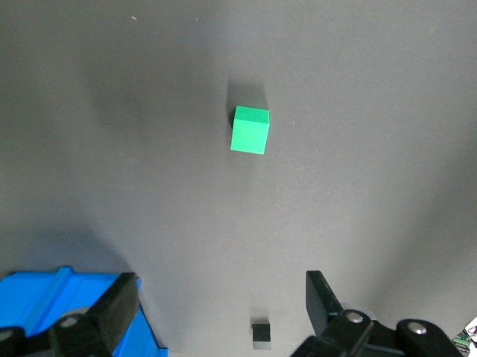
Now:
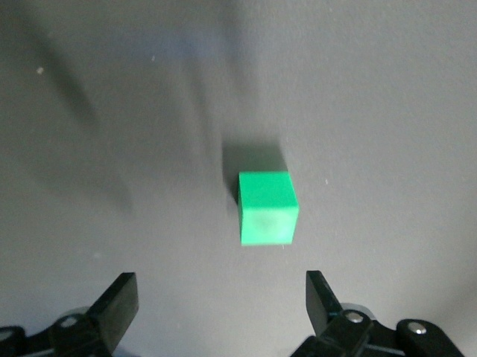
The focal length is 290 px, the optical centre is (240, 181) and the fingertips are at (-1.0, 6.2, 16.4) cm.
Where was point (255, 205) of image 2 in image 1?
[242, 120]
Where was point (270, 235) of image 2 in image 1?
[249, 145]
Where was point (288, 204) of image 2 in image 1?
[262, 121]
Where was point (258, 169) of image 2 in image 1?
[249, 106]
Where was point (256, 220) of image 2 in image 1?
[241, 131]
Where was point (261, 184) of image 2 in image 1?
[249, 111]
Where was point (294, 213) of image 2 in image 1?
[266, 129]
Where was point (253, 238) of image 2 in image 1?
[238, 146]
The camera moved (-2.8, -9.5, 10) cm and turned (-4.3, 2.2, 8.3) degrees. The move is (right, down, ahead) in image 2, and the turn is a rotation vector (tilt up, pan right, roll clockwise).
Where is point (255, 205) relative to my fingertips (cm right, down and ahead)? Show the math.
Same point in image 1: (242, 120)
Lens distortion: small
Corrected for the turn = (242, 120) rotated by (4.3, -2.2, -8.3) degrees = (220, 98)
Disparity in y = 98 − 205 = -107 px
Pixels from centre = 98 − 181 = -83 px
Depth = (focal length × move down − pixels from centre × move ahead) ÷ disparity = (290 × (-9.5) − (-83) × 10) ÷ (-107) = (-2755 − (-830)) ÷ (-107) = -1925 ÷ (-107) = 18.0 cm
Right of the camera = (x − centre x) × depth ÷ focal length = (255 − 240) × 18.0 ÷ 290 = 0.9 cm
Down from the camera = (y − centre y) × depth ÷ focal length = (205 − 181) × 18.0 ÷ 290 = 1.5 cm
From the fingertips = (right, down, depth) − fingertips = (0.9, 1.5, 18.0) − (-1.0, 6.2, 16.4) = (1.9, -4.7, 1.6) cm
Between the fingers? no
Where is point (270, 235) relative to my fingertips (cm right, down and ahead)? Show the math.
Same point in image 1: (249, 145)
Lens distortion: small
Corrected for the turn = (249, 145) rotated by (4.3, -2.2, -8.3) degrees = (231, 123)
Disparity in y = 123 − 235 = -112 px
Pixels from centre = 123 − 181 = -58 px
Depth = (focal length × move down − pixels from centre × move ahead) ÷ disparity = (290 × (-9.5) − (-58) × 10) ÷ (-112) = (-2755 − (-580)) ÷ (-112) = -2175 ÷ (-112) = 19.4 cm
Right of the camera = (x − centre x) × depth ÷ focal length = (270 − 240) × 19.4 ÷ 290 = 2.0 cm
Down from the camera = (y − centre y) × depth ÷ focal length = (235 − 181) × 19.4 ÷ 290 = 3.6 cm
From the fingertips = (right, down, depth) − fingertips = (2.0, 3.6, 19.4) − (-1.0, 6.2, 16.4) = (3.0, -2.6, 3.0) cm
Between the fingers? no
